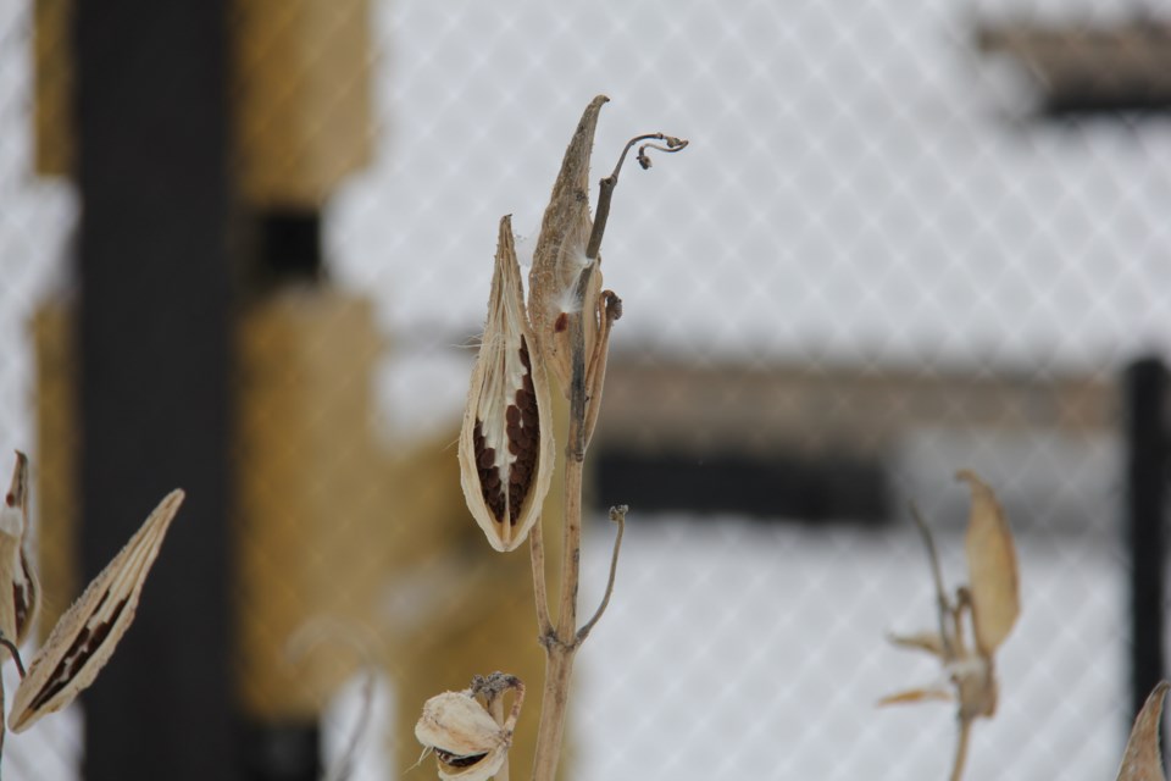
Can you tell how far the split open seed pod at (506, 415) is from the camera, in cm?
Roughly 48.7 centimeters.
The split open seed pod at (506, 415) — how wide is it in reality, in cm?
It measures about 2.2 centimeters.
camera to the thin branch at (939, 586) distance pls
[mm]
Approximately 569 millimeters.
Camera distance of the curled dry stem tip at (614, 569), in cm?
About 47.7 centimeters.
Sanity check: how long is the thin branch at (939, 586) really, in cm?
It's 5.0 centimeters long.
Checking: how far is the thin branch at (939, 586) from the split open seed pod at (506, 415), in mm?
I'd say 163 millimeters.
